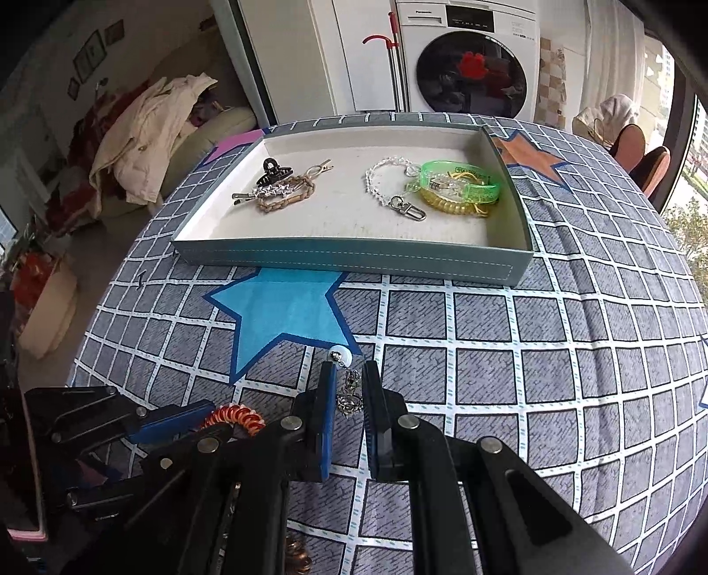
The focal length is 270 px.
pixel [313, 372] distance from lens	158 mm.
pixel [165, 399]/pixel [462, 464] farther from lens	Pixel [165, 399].
closer one (pixel [208, 468], pixel [386, 276])	Pixel [208, 468].
depth of pixel [118, 337]	210 mm.
lens-to-pixel [405, 82] distance	797 mm.
dist pixel [405, 82] to pixel [165, 399]	1194 mm.
